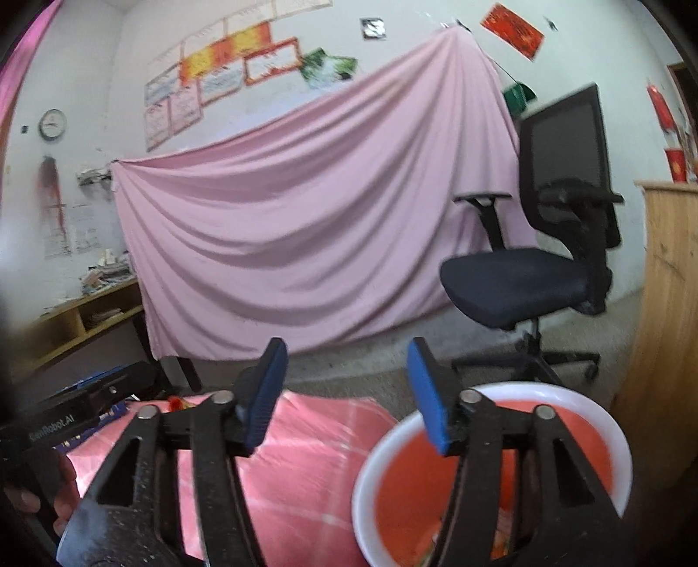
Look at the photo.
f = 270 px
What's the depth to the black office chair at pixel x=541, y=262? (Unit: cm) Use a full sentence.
The range from the camera to the black office chair at pixel x=541, y=262 is 58.7 centimeters.

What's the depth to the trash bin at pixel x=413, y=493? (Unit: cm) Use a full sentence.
Seen from the camera, the trash bin at pixel x=413, y=493 lies at a depth of 22.7 centimeters.

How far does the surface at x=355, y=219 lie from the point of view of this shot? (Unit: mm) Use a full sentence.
From the viewpoint of this photo, the surface at x=355, y=219 is 959 millimeters away.

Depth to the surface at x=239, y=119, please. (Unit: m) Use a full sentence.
Looking through the camera, the surface at x=239, y=119 is about 0.951 meters away.

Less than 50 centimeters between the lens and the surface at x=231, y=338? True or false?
False

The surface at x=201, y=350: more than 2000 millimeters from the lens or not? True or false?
False

